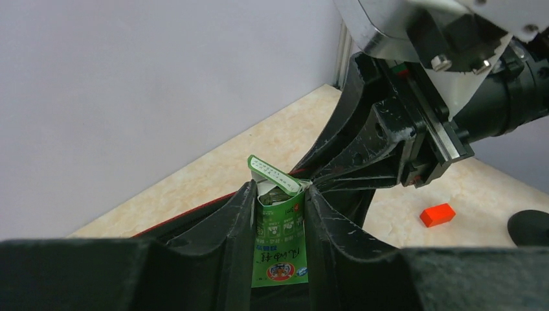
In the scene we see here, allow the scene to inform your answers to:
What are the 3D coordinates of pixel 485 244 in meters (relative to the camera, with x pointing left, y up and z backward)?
(-0.362, -0.156, -0.484)

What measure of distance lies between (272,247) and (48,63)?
1.337 ft

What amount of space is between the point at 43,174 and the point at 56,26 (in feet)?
0.73

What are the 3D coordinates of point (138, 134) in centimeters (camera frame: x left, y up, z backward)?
(25.5, 3.8, -50.5)

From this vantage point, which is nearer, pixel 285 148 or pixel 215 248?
pixel 215 248

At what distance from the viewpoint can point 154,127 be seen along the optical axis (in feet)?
1.71

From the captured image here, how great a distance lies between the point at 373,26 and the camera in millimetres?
86

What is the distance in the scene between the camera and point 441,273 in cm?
3.1

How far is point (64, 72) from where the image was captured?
0.38 metres

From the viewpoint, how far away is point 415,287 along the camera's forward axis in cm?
3.3

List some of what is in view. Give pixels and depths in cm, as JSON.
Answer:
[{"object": "green medicine box", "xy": [280, 240], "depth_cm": 13.7}]

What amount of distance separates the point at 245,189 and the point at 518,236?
57.2 cm

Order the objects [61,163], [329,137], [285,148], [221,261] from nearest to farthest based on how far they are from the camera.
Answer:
[221,261] → [329,137] → [61,163] → [285,148]

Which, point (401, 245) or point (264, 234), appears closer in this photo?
point (264, 234)

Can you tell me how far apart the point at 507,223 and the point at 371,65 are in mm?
551

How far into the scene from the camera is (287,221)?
0.14 m

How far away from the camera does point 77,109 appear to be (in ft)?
1.36

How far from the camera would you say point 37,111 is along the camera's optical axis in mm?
381
